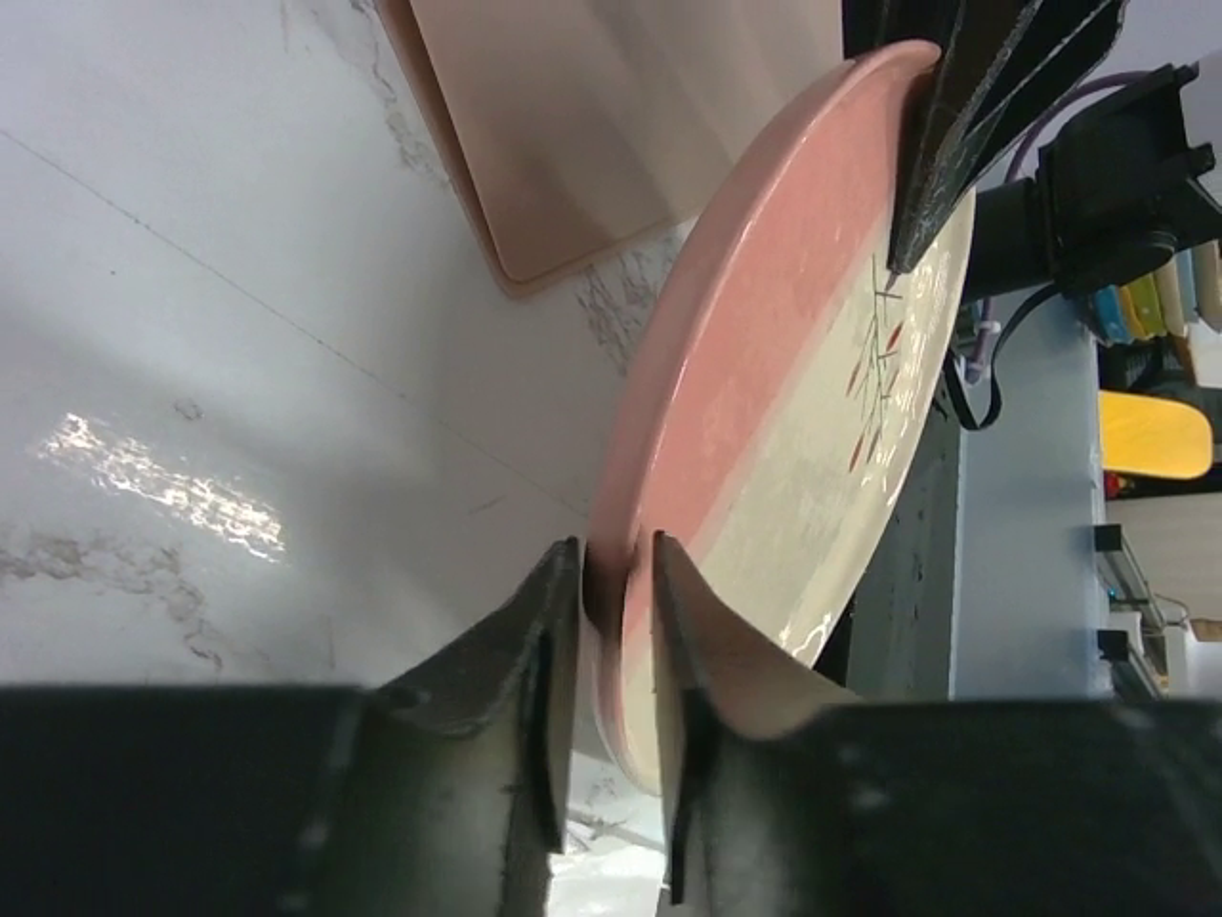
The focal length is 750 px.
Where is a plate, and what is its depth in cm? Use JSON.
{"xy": [783, 377], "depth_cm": 19.5}
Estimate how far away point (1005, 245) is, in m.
0.42
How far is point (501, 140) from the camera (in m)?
0.20
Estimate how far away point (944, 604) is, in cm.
41.6
